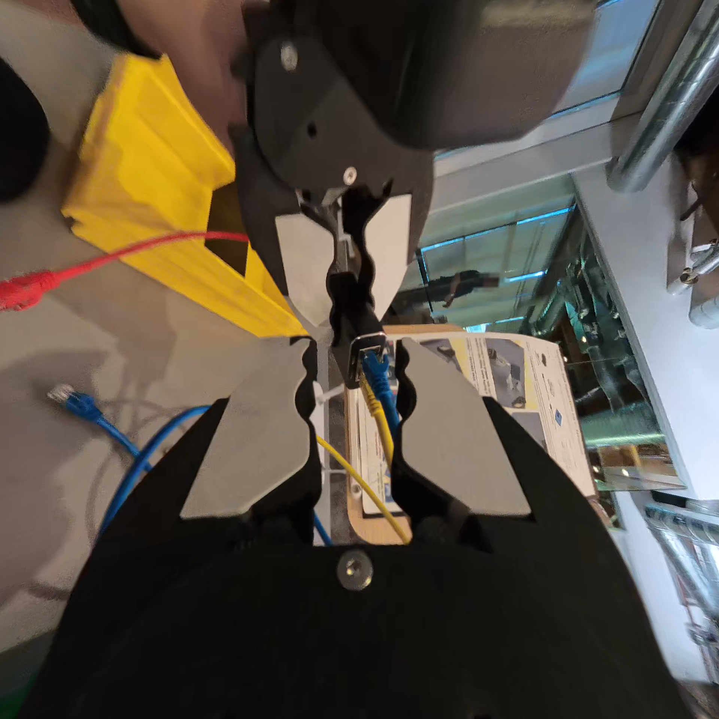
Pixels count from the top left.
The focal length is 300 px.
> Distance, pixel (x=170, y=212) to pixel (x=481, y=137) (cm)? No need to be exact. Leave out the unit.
42
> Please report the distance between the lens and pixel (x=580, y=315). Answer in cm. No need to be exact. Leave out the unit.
392
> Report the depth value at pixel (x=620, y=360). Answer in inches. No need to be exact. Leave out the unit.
123
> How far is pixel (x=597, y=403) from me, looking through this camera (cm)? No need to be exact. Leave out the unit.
440
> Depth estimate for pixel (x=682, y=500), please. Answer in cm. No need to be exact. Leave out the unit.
258
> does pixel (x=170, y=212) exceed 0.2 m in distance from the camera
Yes.
